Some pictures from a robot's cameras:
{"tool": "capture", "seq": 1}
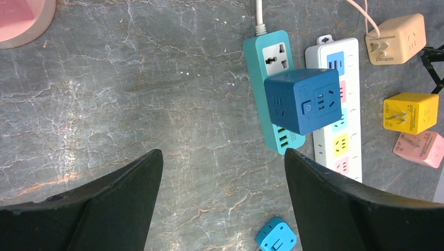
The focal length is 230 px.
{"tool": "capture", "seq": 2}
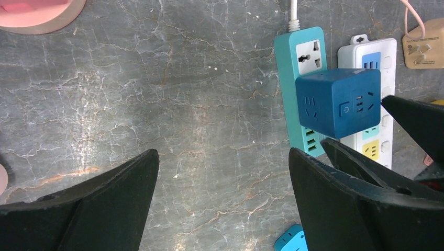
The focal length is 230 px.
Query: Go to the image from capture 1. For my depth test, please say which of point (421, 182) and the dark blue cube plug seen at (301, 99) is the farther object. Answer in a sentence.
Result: Looking at point (421, 182) and the dark blue cube plug seen at (301, 99), the one further back is point (421, 182).
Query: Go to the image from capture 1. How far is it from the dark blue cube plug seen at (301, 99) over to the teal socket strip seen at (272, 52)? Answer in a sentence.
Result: In the real scene, the dark blue cube plug seen at (301, 99) and the teal socket strip seen at (272, 52) are separated by 7.8 centimeters, point to point.
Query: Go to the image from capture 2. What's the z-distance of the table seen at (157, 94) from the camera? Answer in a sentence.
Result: From the lens, the table seen at (157, 94) is about 23.7 centimeters away.
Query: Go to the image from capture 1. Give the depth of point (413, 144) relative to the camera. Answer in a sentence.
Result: The distance between the lens and point (413, 144) is 44.4 centimeters.
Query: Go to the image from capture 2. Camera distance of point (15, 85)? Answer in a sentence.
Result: The distance between the camera and point (15, 85) comes out to 19.4 centimeters.
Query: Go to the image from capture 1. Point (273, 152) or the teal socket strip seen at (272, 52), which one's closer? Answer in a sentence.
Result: Comparing how far the teal socket strip seen at (272, 52) and point (273, 152) are from the camera, the nearer is the teal socket strip seen at (272, 52).
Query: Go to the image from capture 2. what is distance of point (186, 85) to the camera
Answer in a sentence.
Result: Point (186, 85) is at a depth of 24.6 centimeters.
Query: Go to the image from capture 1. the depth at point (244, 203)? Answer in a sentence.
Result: Point (244, 203) sits 33.8 centimeters from the camera.
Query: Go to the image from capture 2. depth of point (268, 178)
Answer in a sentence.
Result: The distance from the camera to point (268, 178) is 31.2 centimeters.
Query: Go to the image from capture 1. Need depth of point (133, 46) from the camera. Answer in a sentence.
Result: Seen from the camera, point (133, 46) lies at a depth of 23.6 centimeters.
